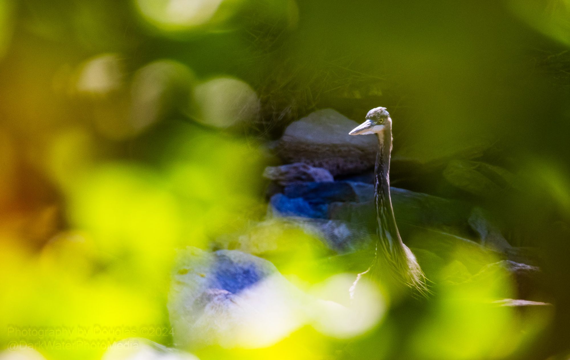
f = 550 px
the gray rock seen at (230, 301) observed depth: 2.0 m.
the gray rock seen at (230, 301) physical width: 0.5 m.
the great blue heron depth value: 2.0 m.
